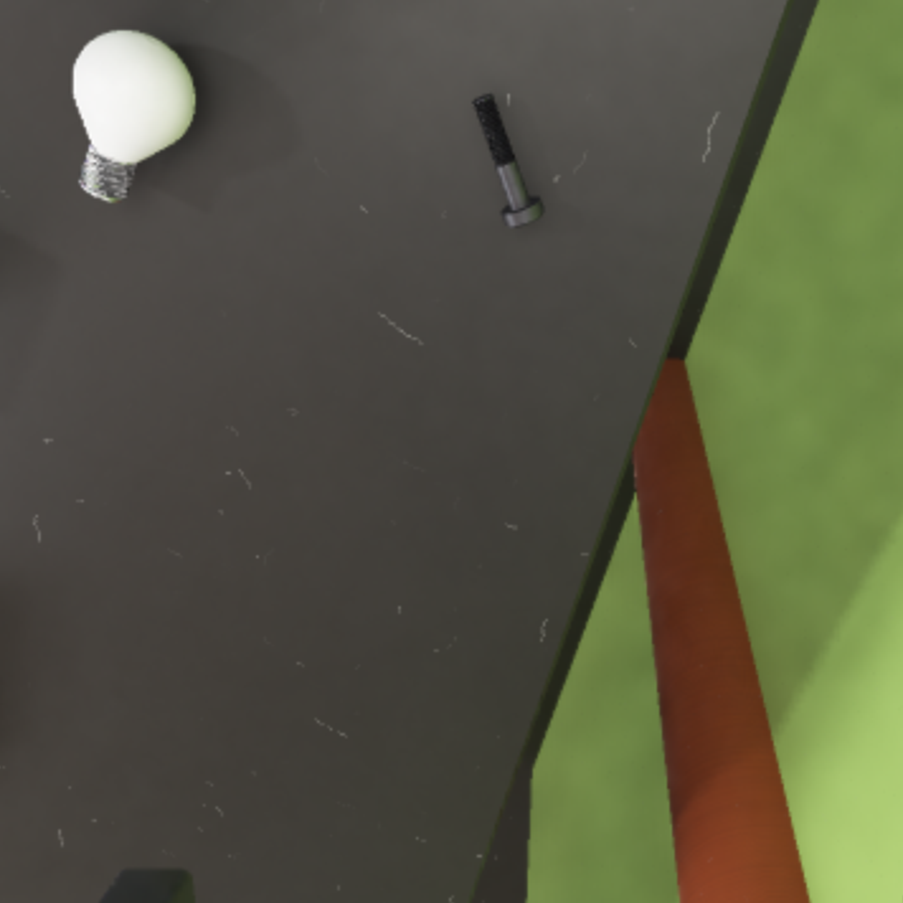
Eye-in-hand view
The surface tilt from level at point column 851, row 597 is 90°.
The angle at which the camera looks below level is 57°.
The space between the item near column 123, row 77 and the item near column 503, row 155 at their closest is 6.9 cm.
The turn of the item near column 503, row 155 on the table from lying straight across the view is 68°.
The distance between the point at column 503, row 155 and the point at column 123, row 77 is 9.1 cm.
